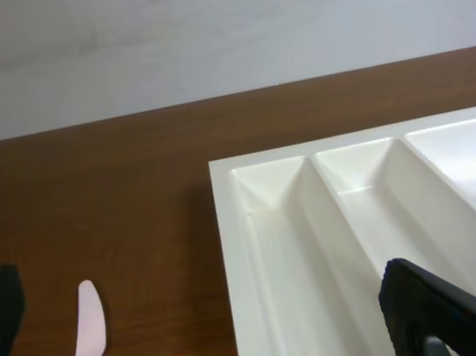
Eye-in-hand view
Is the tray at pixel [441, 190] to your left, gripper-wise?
no
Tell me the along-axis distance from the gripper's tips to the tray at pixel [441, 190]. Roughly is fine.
17 cm
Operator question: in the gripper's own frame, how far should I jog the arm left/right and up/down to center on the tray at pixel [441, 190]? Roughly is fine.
18 cm right, 8 cm down
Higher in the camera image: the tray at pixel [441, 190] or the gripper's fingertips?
the tray at pixel [441, 190]
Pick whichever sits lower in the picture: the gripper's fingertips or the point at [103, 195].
the gripper's fingertips
